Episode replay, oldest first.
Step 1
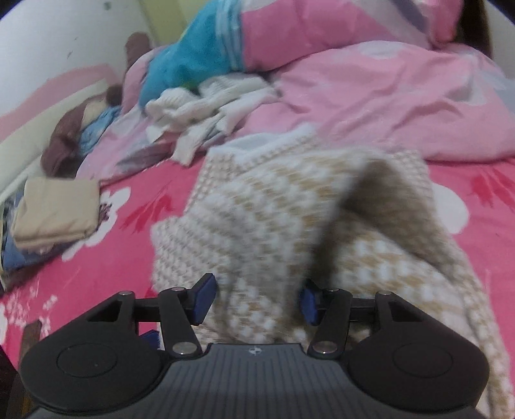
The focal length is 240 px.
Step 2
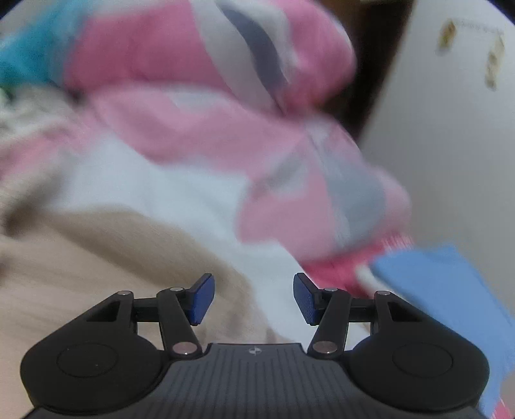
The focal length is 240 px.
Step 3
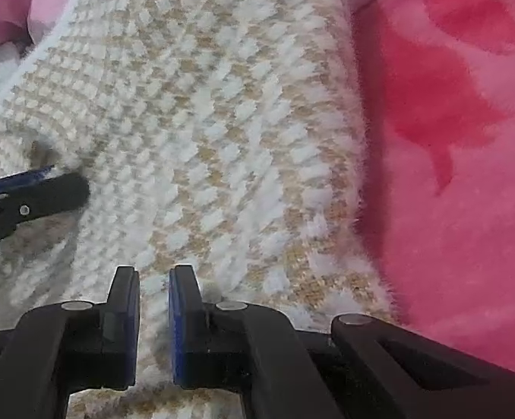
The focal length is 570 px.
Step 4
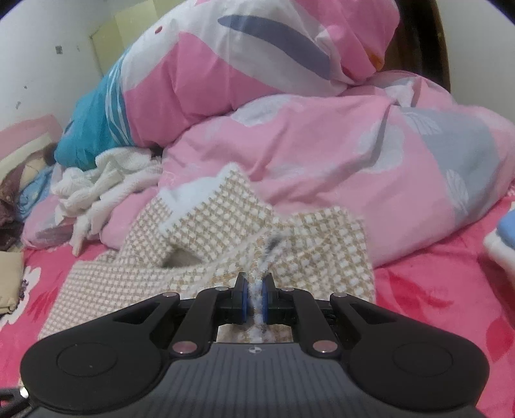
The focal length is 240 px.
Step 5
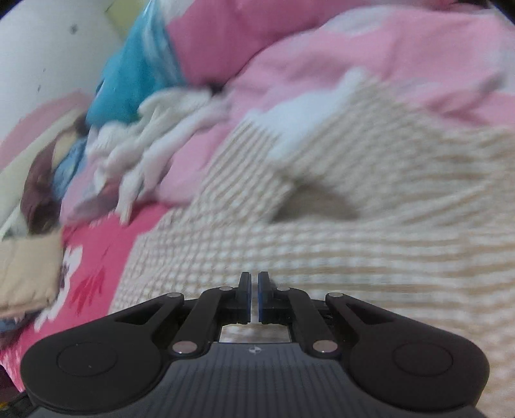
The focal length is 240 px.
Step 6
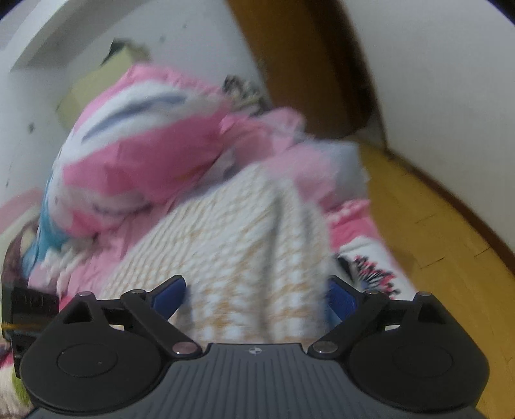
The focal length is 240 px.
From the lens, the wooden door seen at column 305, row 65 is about 1.776 m away.
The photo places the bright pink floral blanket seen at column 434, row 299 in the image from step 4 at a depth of 0.188 m.
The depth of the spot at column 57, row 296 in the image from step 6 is 0.693 m.
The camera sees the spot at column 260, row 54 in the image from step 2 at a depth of 0.362 m.
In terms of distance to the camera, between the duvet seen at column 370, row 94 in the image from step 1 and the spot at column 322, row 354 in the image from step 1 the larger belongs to the duvet seen at column 370, row 94 in the image from step 1.
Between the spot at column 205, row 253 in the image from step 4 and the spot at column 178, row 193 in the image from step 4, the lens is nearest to the spot at column 205, row 253 in the image from step 4.
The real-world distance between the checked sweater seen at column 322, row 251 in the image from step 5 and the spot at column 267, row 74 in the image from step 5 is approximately 0.288 m.
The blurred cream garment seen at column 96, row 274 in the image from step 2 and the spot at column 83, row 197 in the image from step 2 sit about 0.083 m from each other.
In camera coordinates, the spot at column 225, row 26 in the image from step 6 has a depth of 1.694 m.
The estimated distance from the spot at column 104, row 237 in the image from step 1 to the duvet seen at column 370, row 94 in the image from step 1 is 0.577 m.
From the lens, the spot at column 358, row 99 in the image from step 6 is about 1.993 m away.
